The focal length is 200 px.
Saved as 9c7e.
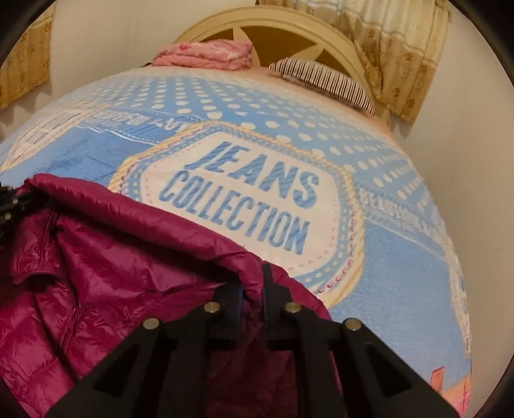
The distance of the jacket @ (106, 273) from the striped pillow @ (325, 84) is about 117.2 centimetres.
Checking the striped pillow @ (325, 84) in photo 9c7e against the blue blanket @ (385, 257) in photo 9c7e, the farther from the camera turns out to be the striped pillow.
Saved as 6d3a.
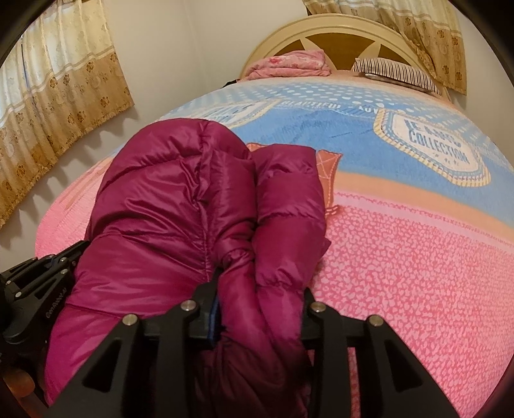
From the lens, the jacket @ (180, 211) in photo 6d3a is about 12.0 centimetres away.
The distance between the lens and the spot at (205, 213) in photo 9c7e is 20.2 centimetres.
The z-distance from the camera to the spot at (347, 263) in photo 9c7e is 20.0 centimetres.
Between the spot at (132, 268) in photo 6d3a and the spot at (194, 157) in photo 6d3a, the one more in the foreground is the spot at (132, 268) in photo 6d3a.
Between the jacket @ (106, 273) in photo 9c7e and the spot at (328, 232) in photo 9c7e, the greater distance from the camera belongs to the spot at (328, 232) in photo 9c7e.
